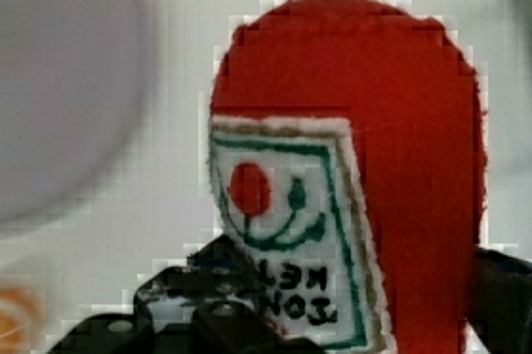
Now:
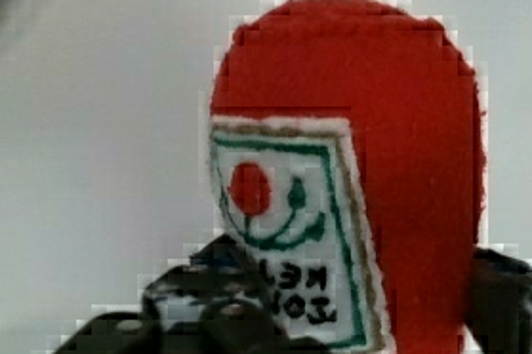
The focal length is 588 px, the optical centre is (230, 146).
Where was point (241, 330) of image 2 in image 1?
on the gripper
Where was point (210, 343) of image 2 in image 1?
on the gripper
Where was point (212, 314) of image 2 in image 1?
on the gripper
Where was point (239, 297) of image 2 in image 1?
on the gripper
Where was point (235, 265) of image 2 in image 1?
on the gripper
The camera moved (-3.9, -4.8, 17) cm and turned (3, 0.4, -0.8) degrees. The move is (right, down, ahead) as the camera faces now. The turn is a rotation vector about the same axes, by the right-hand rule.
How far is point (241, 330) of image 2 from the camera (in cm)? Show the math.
In image 1: it moves with the camera, so can't triangulate
Depth ~ 10.3 cm
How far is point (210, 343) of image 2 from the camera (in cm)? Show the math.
In image 1: it moves with the camera, so can't triangulate
Depth ~ 10.5 cm
